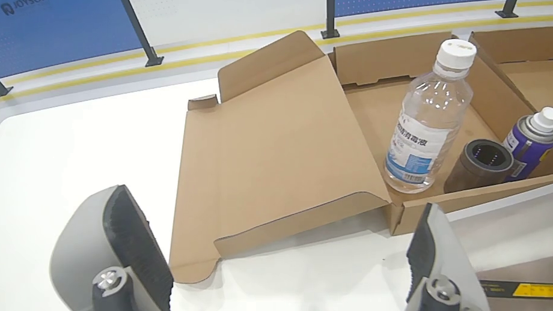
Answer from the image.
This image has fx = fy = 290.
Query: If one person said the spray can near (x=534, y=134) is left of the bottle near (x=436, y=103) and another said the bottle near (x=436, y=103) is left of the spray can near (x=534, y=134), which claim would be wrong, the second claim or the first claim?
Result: The first claim.
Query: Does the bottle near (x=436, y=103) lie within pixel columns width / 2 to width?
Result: Yes.
